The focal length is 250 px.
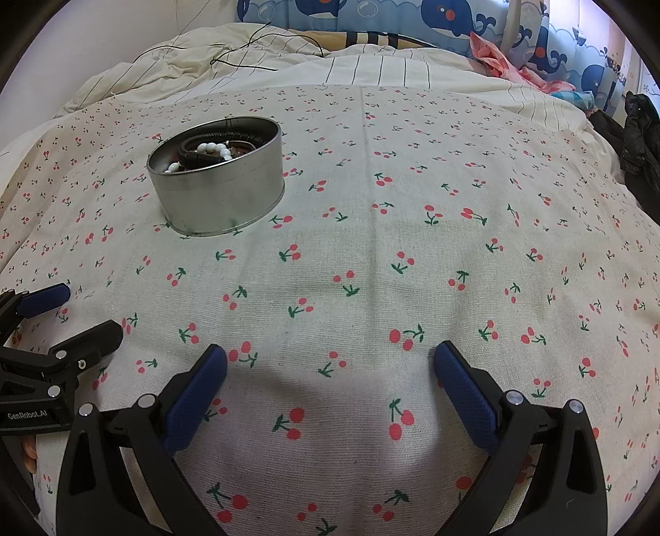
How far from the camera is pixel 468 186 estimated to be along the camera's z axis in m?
0.157

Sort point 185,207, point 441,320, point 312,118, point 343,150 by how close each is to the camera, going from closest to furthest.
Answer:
point 441,320 < point 185,207 < point 343,150 < point 312,118

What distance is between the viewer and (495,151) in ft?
0.663

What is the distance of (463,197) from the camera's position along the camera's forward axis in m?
0.149

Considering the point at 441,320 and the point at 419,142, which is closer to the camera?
the point at 441,320

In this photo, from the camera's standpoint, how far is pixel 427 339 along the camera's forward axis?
0.342 ft

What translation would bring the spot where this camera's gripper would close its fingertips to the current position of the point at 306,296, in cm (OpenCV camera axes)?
(-1.2, -2.7, -1.2)

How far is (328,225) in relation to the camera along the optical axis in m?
0.139

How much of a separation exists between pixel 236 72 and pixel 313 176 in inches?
24.01

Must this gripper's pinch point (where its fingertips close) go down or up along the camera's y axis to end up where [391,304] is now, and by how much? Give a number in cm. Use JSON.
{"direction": "up", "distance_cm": 2.4}

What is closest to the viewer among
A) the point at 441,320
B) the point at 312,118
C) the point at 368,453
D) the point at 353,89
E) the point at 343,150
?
the point at 368,453

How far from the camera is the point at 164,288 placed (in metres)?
0.119

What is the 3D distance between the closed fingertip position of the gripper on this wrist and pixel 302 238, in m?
0.060

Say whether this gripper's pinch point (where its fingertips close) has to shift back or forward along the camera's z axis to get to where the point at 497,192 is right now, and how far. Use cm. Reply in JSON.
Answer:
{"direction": "forward", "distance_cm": 2.4}

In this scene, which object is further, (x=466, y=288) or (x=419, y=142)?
(x=419, y=142)

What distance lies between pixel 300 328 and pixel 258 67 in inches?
25.66

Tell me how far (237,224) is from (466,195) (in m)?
0.154

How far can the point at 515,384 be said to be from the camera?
0.286ft

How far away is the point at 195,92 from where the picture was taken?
1.375ft

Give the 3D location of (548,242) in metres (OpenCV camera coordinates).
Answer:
(0.154, -0.025, 0.130)

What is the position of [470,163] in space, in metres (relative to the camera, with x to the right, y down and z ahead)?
(0.122, -0.099, 0.181)

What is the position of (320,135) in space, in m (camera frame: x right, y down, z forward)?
(-0.010, -0.139, 0.223)

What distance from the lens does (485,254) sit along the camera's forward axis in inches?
4.87

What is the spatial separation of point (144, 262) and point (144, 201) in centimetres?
7.6

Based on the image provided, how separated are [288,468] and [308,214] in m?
0.131

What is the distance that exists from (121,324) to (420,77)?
638 millimetres

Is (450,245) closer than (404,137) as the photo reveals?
Yes
